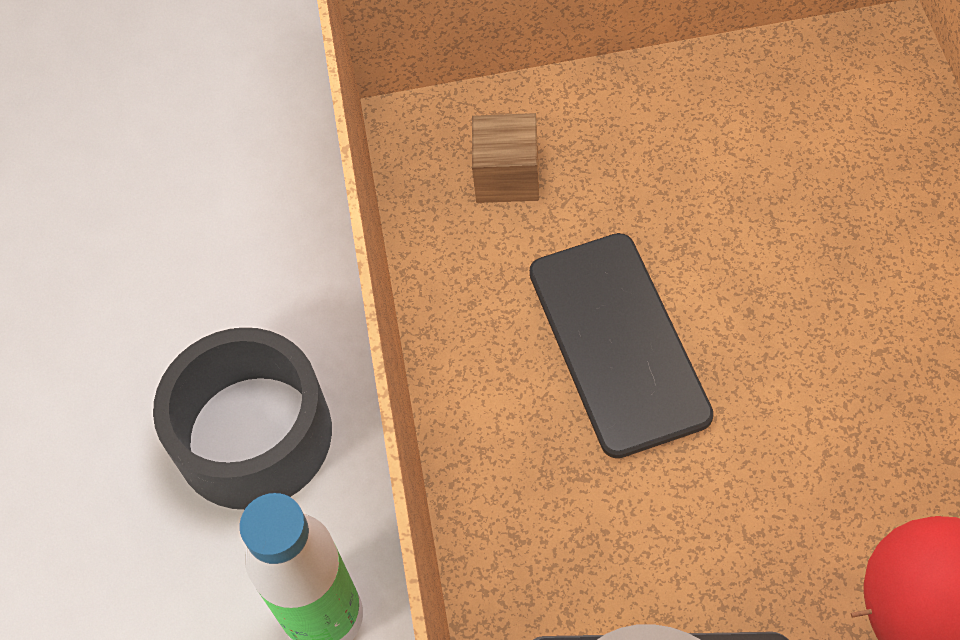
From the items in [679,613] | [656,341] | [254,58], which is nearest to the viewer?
[679,613]

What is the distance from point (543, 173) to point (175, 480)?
0.303 m

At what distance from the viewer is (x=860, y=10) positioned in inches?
36.28

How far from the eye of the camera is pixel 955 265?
2.684 ft

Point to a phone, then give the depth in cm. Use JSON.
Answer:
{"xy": [620, 346], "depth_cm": 79.7}

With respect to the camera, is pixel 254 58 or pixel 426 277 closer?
pixel 426 277

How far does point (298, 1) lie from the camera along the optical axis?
96.5cm

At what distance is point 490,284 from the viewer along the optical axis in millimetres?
834

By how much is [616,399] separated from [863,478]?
0.146m

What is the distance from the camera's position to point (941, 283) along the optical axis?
813mm

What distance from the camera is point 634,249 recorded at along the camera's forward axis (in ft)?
2.722

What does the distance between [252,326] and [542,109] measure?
0.797 ft

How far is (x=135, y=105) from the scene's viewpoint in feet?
3.044

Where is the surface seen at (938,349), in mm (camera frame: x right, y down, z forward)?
(271, 17, 791)

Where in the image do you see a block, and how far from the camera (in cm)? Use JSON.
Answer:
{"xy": [505, 158], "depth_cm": 83.1}

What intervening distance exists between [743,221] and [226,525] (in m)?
0.368

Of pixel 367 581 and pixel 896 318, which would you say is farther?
pixel 896 318

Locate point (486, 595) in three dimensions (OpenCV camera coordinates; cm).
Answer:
(0.4, 15.2, 73.6)

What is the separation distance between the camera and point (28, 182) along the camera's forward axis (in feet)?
2.957
